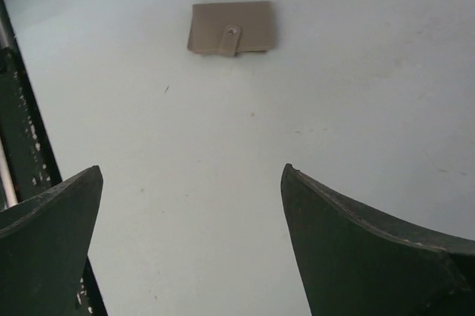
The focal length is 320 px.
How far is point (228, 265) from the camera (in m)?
0.343
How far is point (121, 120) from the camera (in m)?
0.415
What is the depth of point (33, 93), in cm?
45.8
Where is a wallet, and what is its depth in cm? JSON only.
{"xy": [233, 27], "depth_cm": 41.3}
